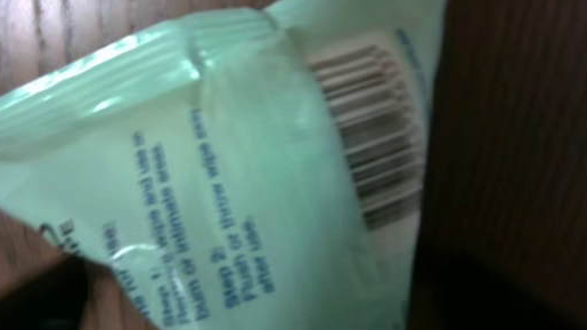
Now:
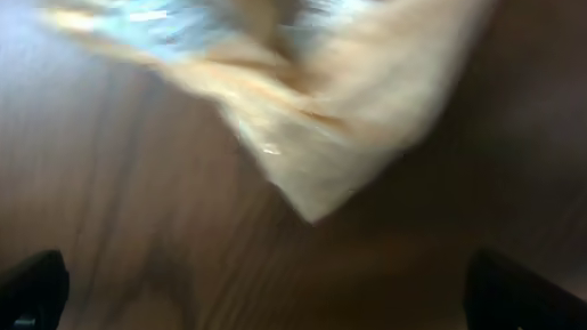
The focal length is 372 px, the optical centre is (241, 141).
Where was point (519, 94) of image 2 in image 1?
out of view
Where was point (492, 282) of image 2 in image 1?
on the gripper
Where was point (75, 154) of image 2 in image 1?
out of view
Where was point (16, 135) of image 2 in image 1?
out of view
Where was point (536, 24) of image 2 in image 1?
out of view
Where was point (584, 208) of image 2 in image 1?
out of view
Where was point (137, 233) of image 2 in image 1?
out of view
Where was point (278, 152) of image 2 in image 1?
out of view
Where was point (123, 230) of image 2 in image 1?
out of view
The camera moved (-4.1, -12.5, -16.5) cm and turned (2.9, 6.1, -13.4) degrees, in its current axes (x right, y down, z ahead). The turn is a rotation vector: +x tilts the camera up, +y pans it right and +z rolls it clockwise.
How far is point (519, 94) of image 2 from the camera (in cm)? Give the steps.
Same point in image 1: out of view, so can't triangulate
Estimated depth ≈ 19.6 cm
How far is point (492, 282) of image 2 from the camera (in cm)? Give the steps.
Same point in image 1: it moves with the camera, so can't triangulate
Estimated depth ≈ 8.0 cm
